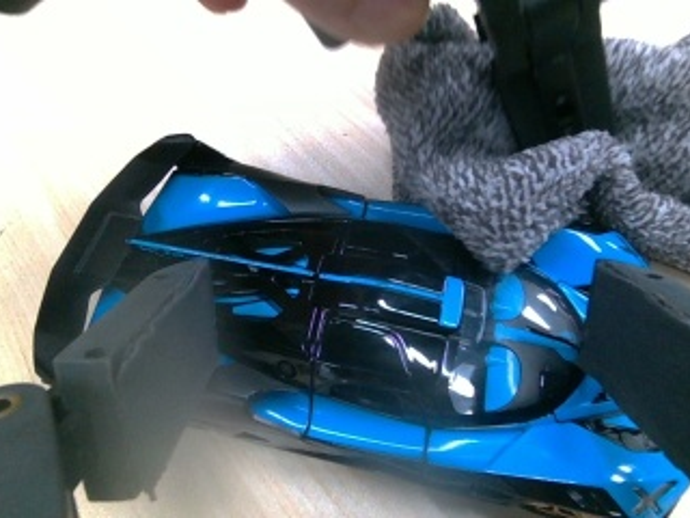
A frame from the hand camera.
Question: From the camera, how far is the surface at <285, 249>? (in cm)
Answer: 11

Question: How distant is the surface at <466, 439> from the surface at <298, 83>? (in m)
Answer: 0.14

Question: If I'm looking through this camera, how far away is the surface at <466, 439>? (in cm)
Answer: 9

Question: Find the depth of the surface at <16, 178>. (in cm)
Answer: 17

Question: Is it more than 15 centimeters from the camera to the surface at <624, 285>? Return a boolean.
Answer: False

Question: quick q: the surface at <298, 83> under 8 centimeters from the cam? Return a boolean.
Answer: False

